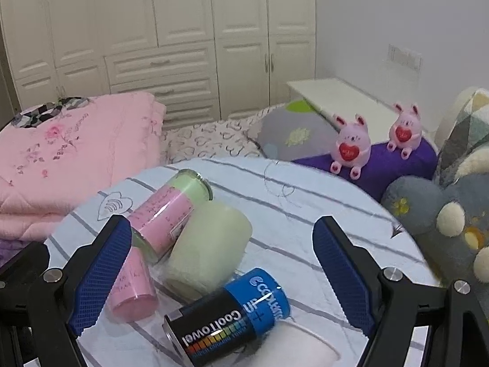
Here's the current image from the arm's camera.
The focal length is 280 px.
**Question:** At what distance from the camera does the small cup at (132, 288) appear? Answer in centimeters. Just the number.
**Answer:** 24.0

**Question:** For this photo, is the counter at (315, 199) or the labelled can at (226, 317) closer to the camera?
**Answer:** labelled can

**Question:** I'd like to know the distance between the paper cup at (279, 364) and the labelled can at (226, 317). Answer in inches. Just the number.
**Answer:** 2.5

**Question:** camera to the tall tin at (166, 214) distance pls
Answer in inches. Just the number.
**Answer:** 12.8

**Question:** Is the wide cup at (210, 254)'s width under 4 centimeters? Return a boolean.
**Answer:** False

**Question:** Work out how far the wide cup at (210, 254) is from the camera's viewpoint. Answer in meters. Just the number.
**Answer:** 0.270

